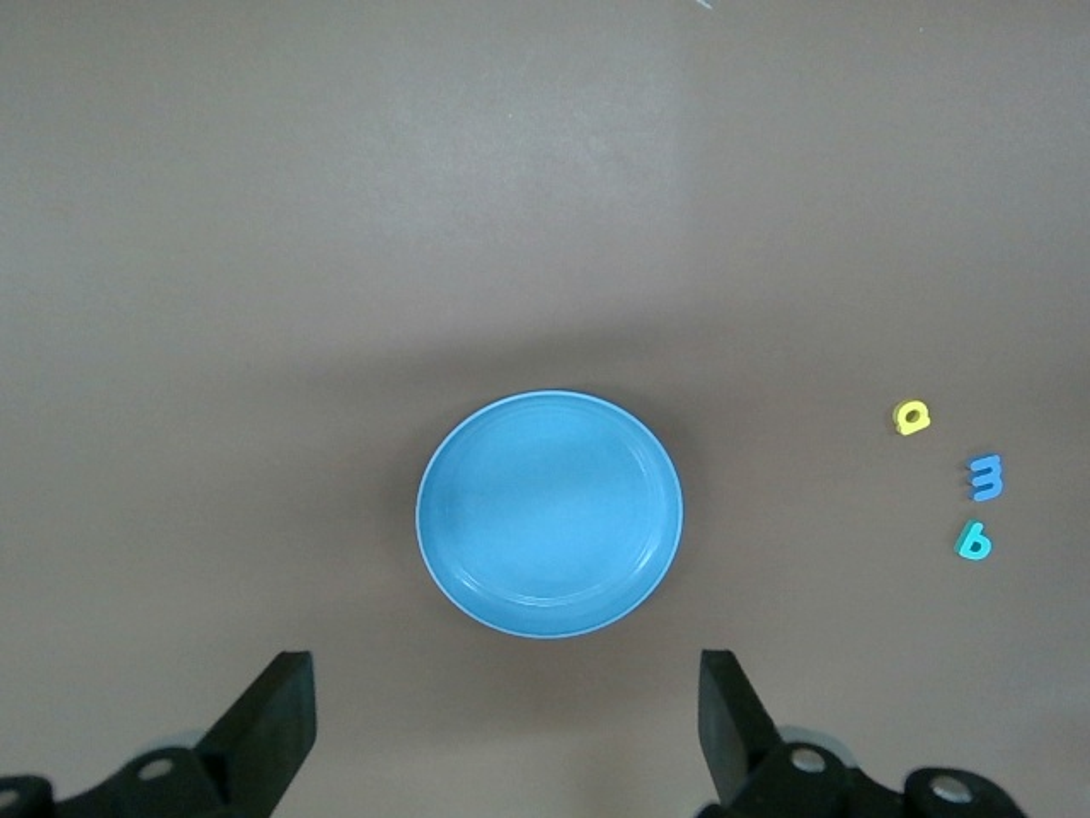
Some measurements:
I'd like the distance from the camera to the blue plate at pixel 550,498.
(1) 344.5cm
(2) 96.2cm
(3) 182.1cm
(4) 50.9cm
4
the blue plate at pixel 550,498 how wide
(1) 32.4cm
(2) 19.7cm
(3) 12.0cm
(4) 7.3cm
2
